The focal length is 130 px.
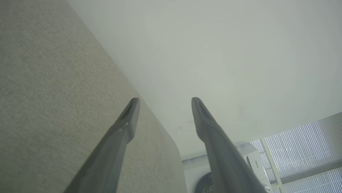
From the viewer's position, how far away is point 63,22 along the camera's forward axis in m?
0.25

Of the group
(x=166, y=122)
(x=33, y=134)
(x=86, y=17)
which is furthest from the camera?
(x=166, y=122)

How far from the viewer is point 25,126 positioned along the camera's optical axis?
0.14 metres

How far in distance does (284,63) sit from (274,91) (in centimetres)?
21.0

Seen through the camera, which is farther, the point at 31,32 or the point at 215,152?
the point at 31,32

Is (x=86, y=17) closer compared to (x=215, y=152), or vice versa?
(x=215, y=152)

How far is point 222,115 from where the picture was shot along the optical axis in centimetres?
93.2

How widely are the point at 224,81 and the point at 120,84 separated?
1.967 feet

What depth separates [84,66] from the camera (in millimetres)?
263

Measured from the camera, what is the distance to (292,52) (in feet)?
2.25

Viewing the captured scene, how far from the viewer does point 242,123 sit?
1.02 meters

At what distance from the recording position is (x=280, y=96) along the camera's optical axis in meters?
0.88

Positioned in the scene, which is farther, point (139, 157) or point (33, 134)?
point (139, 157)

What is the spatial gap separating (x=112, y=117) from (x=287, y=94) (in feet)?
3.69

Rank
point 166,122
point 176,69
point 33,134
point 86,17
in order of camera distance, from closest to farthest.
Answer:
1. point 33,134
2. point 86,17
3. point 176,69
4. point 166,122

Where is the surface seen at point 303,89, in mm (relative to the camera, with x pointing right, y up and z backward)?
(949, 14, -867)

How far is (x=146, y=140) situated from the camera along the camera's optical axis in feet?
1.27

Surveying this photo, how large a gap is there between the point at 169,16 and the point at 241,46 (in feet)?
1.26

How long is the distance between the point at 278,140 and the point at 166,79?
1284 mm

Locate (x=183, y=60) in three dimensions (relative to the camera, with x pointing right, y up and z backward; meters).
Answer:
(0.069, 0.155, -0.648)

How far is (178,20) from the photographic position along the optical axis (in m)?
0.54

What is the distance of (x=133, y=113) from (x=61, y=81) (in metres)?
0.18

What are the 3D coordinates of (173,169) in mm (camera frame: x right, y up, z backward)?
(16, -312, -520)
